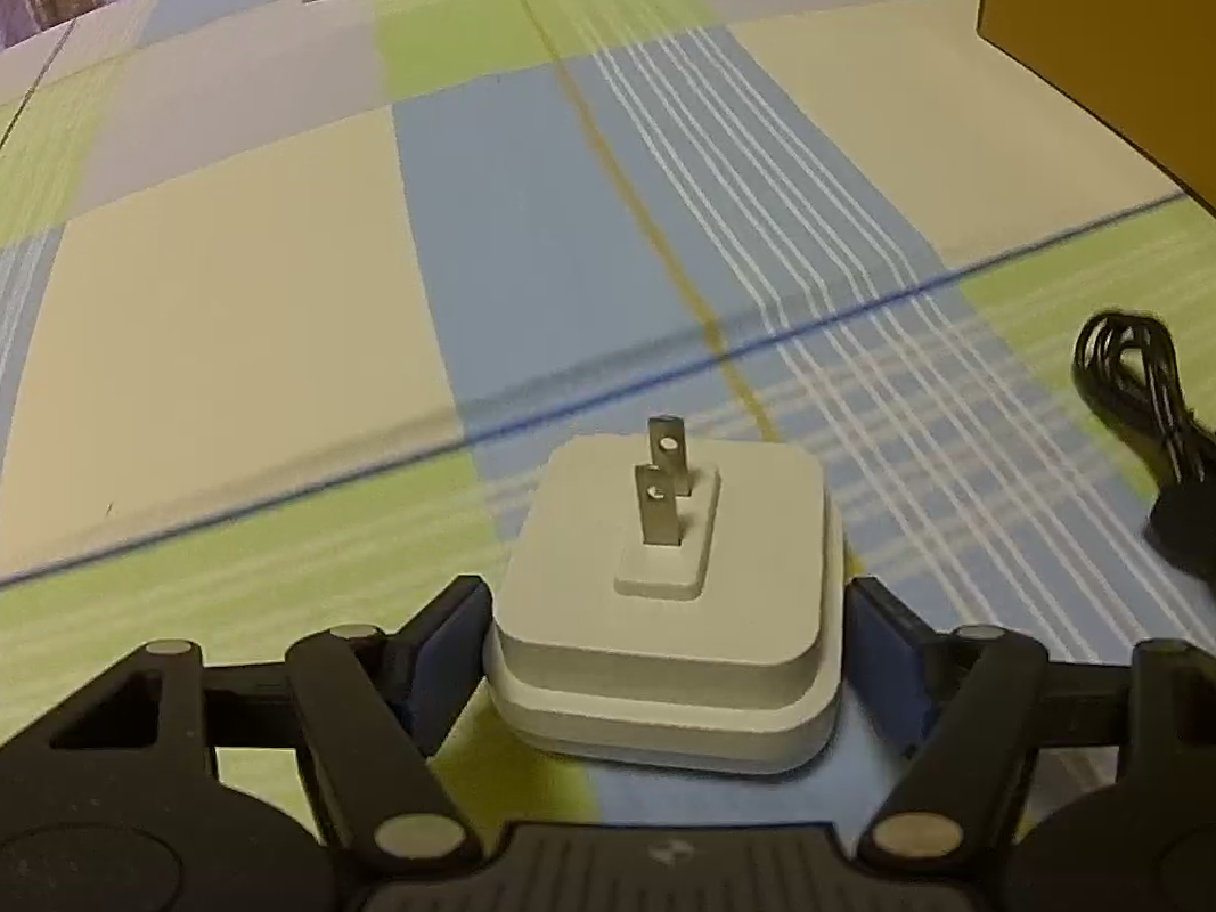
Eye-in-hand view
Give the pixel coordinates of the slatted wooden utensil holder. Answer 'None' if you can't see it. None
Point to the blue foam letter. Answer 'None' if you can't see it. None
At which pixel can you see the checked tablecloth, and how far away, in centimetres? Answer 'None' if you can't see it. (230, 301), 24.0 cm
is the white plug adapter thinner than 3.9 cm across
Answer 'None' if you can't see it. no
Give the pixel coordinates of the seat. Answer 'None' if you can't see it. None
